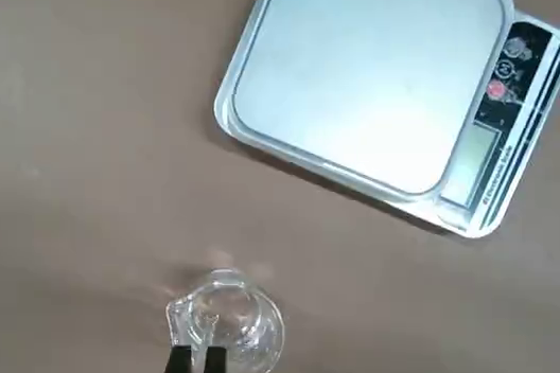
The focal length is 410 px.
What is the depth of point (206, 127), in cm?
28.1
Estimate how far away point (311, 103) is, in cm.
24.7
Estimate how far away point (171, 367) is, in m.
0.131
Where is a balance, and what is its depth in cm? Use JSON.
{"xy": [405, 87], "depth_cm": 24.8}
